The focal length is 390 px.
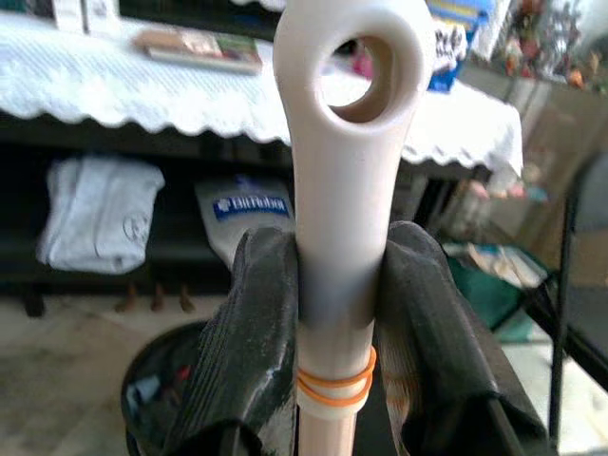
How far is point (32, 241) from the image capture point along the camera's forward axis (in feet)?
2.048

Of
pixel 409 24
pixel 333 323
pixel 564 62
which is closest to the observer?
pixel 409 24

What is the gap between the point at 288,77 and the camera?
0.065 m

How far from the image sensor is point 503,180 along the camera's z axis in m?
0.776

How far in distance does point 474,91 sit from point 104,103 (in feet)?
2.352

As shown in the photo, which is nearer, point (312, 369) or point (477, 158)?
point (312, 369)

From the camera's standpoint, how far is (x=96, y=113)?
0.571m

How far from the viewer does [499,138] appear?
2.443 ft

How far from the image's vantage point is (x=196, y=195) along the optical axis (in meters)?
0.783

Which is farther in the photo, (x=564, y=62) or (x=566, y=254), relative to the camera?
(x=564, y=62)

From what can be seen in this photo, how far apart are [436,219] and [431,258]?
0.918 metres

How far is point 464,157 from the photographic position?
0.745 meters

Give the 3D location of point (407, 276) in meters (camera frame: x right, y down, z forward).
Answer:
(0.019, 0.010, 0.075)

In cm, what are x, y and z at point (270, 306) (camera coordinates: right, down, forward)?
(-0.6, 1.4, 6.6)

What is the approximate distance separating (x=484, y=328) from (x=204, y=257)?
0.663 m

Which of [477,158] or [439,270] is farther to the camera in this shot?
[477,158]

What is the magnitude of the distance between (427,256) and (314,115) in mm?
38

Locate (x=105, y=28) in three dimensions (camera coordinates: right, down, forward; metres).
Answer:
(-0.330, -0.322, 0.634)

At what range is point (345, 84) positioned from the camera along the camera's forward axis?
656 mm

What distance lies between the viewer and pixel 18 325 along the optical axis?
1009mm

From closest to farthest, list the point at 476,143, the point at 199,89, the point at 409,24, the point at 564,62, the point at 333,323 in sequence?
the point at 409,24, the point at 333,323, the point at 199,89, the point at 476,143, the point at 564,62

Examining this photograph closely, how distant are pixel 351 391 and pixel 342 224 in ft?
0.171

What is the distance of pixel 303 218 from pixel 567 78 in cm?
136.0
